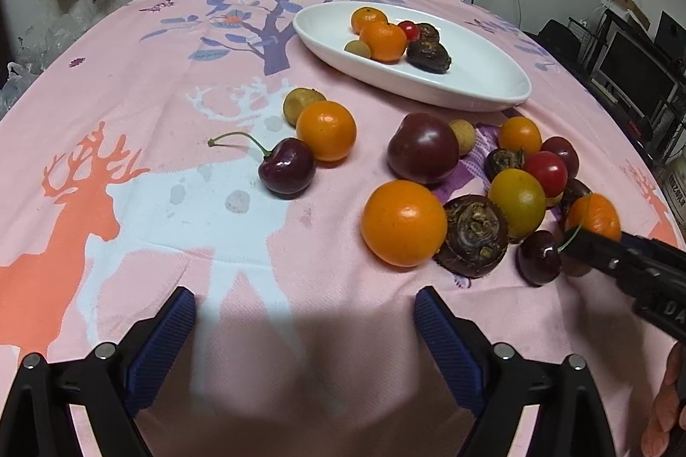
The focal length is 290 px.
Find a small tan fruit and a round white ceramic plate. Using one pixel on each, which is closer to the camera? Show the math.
Small tan fruit: pixel (298, 99), depth ~ 17.8 cm
Round white ceramic plate: pixel (484, 79), depth ~ 25.7 cm
Depths: 17.8 < 25.7
Answer: small tan fruit
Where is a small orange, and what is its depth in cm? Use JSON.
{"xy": [404, 223], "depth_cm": 11.5}
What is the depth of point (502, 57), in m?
0.26
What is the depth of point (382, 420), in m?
0.09
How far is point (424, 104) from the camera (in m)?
0.21
